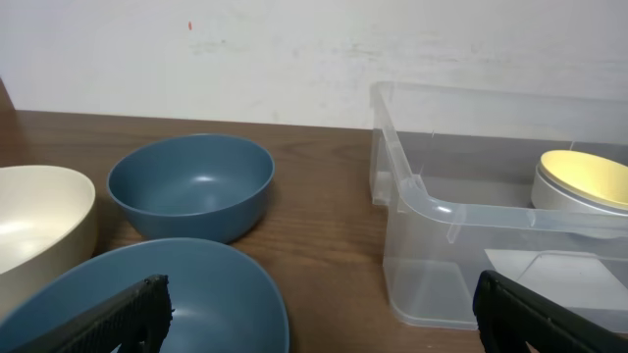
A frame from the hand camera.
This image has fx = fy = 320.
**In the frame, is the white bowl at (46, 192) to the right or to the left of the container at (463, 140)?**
left

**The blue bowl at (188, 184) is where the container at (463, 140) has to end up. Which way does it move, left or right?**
left

